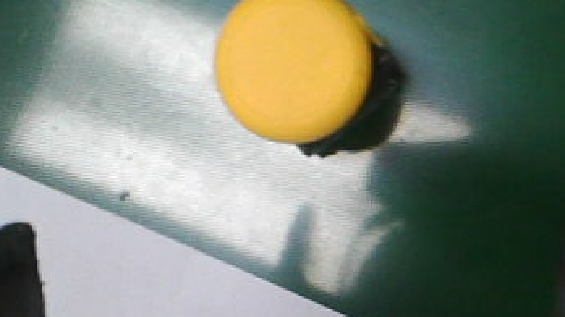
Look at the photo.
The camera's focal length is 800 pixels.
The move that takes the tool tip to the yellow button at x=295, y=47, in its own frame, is three millimetres left, twenty-seven millimetres up and twenty-five millimetres forward.
